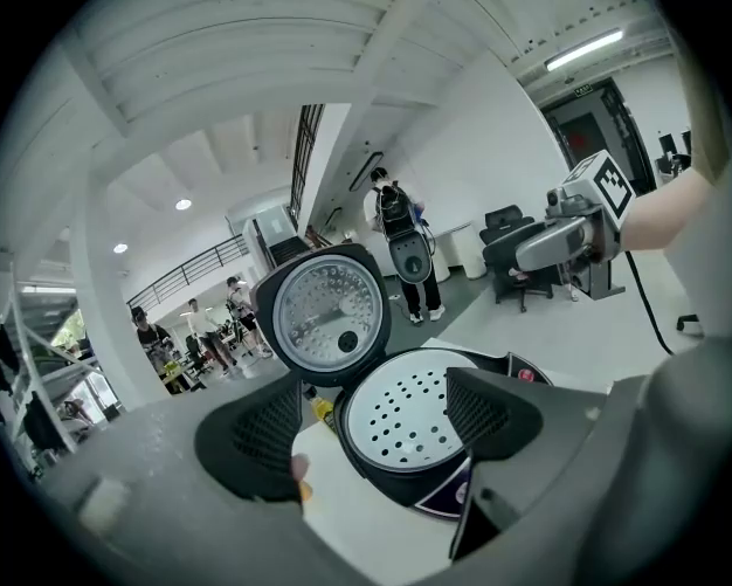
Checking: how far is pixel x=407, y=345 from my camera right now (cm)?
About 162.2 cm from the camera.
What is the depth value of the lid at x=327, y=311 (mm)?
I'd say 342 mm.
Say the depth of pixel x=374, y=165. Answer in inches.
Its depth is about 100.7 in.
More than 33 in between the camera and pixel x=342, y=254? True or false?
false
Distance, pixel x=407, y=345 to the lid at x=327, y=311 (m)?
Straight line: 1.441 m.
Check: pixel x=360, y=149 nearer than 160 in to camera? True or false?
true
